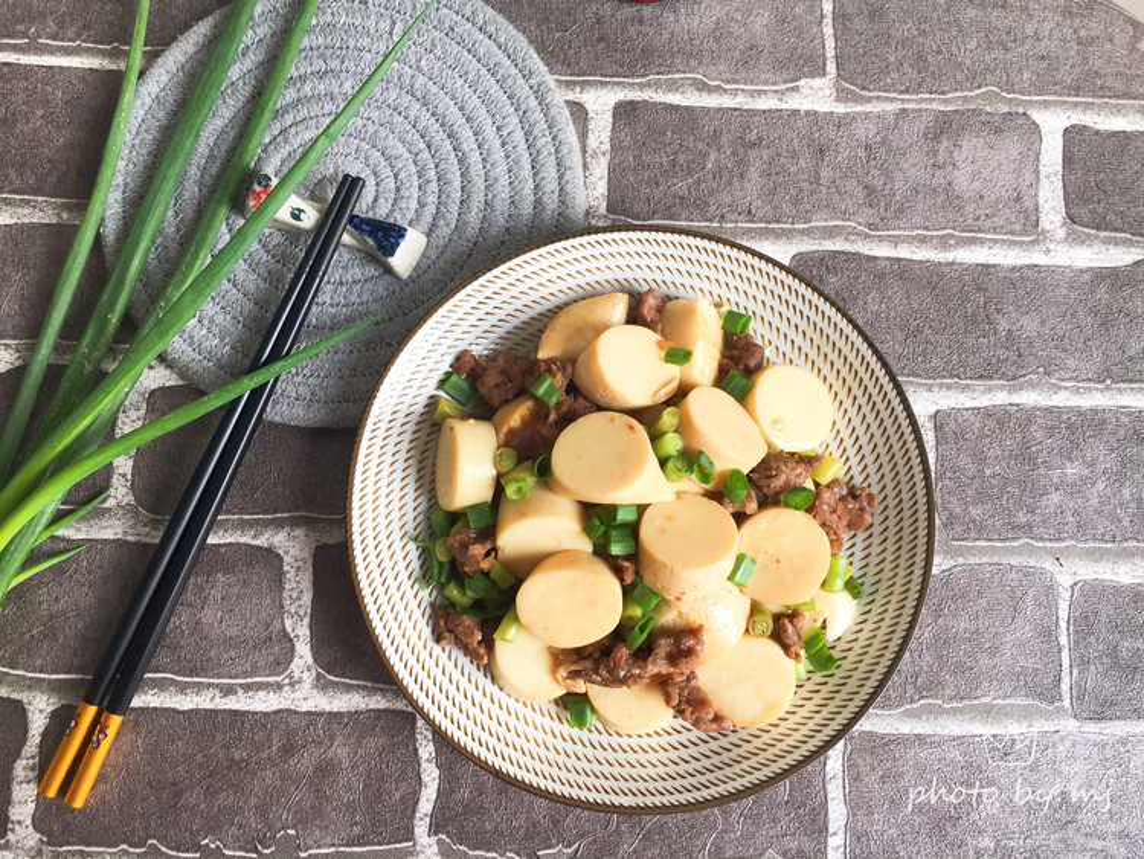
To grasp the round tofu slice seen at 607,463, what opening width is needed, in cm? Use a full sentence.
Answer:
The breadth of the round tofu slice seen at 607,463 is about 4.0 cm.
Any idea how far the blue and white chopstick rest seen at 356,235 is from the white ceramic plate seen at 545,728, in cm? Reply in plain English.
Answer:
Straight-line distance, the blue and white chopstick rest seen at 356,235 to the white ceramic plate seen at 545,728: 18.7 cm.
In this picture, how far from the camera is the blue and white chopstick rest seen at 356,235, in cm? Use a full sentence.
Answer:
The distance from the camera to the blue and white chopstick rest seen at 356,235 is 42.1 cm.
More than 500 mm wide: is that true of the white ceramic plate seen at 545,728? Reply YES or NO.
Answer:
NO
